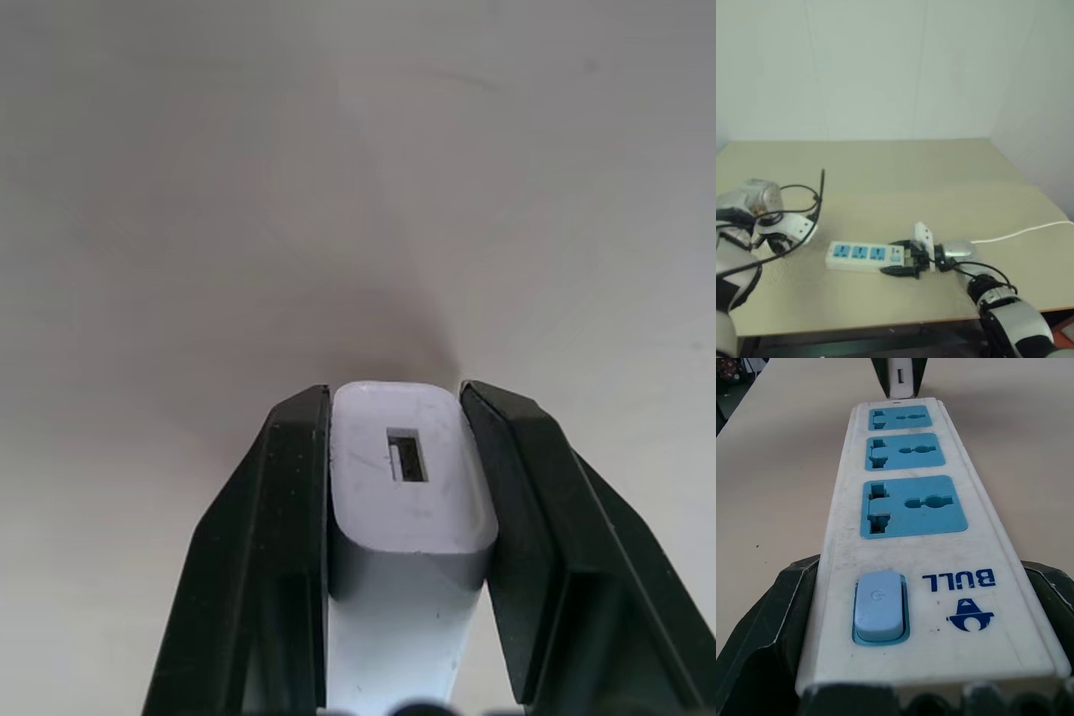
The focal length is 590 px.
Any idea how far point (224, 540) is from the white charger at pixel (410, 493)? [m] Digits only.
0.026

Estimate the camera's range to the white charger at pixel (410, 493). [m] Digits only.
0.080

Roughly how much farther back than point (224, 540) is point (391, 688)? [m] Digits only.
0.027

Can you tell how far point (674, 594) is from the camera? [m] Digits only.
0.064

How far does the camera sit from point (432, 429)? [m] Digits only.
0.092

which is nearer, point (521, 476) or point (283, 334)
point (521, 476)

